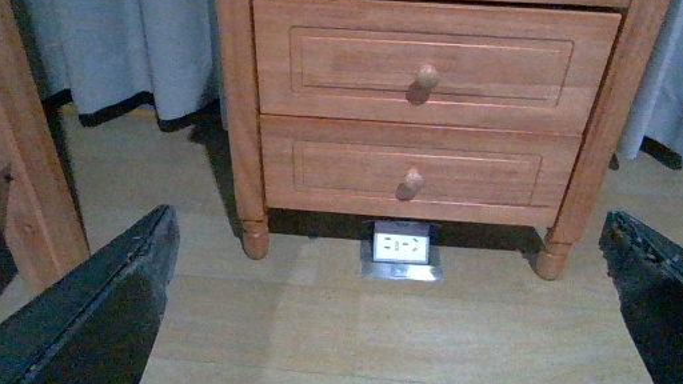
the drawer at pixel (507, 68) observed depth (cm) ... 54.6
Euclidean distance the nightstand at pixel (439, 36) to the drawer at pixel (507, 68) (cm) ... 7.9
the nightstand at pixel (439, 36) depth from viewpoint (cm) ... 53.7
